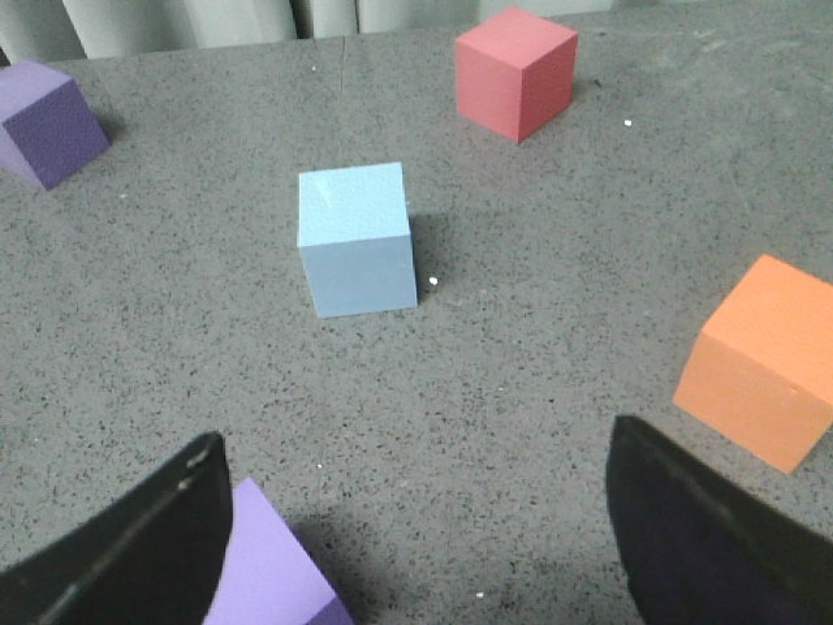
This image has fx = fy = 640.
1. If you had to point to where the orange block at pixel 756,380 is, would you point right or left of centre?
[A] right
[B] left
[A]
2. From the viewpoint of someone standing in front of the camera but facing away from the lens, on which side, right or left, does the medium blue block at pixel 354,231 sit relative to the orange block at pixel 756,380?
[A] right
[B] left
[B]
